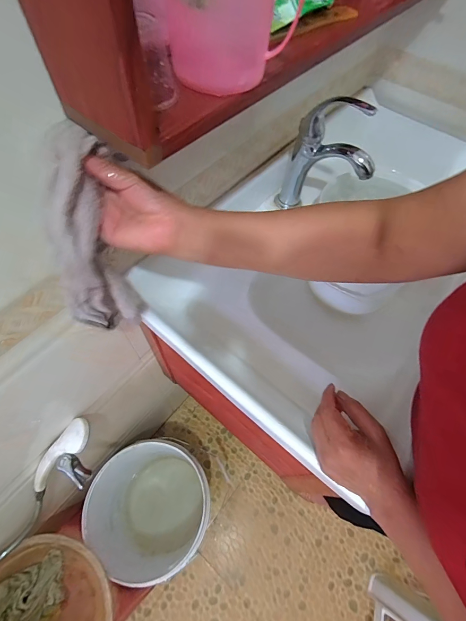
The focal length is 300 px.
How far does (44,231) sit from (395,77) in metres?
0.919

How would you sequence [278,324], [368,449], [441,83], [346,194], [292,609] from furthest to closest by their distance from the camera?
1. [292,609]
2. [441,83]
3. [346,194]
4. [278,324]
5. [368,449]

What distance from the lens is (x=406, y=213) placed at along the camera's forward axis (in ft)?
0.879

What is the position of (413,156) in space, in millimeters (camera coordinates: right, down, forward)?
(427, -363, 718)

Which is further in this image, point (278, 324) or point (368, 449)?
point (278, 324)

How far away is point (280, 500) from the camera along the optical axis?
1.071 meters

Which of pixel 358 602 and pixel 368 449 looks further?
pixel 358 602

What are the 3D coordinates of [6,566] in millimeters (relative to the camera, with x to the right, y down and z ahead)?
(-514, 581, 690)

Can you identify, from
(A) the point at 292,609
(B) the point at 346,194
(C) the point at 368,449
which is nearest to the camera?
(C) the point at 368,449

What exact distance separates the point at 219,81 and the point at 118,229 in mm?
160

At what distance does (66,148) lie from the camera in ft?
0.848

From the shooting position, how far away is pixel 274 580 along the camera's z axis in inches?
37.92

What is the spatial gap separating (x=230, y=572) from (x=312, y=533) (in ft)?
0.972

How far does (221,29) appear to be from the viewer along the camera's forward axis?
24.7cm

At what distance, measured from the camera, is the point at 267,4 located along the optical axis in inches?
9.29

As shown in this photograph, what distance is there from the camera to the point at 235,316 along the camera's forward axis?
0.521 m

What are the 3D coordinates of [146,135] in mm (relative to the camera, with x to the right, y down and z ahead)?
(-63, -126, 219)

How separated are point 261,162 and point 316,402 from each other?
0.448 meters

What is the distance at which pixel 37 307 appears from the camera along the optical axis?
371mm

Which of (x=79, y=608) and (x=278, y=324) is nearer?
(x=278, y=324)

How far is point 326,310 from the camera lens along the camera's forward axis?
1.728 ft

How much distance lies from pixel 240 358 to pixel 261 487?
82.9cm

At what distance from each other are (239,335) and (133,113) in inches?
13.67
